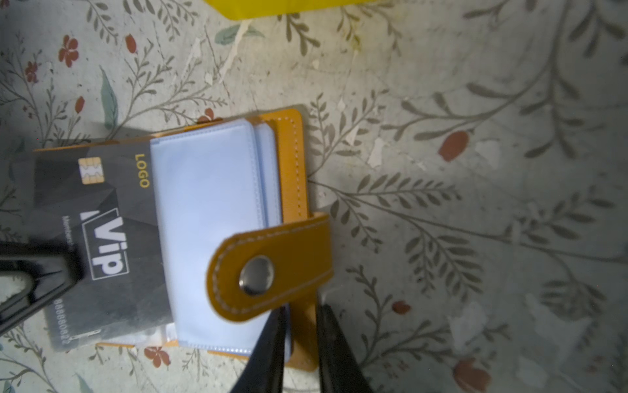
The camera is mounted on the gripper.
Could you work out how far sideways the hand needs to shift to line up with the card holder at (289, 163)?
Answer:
0.4 centimetres to the left
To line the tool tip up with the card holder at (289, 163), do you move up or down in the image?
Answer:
up
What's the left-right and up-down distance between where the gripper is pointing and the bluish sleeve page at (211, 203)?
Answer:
3.9 centimetres to the left and 4.0 centimetres up
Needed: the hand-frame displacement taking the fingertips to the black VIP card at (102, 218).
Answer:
9.3 centimetres to the left, 3.1 centimetres up and 2.6 centimetres forward
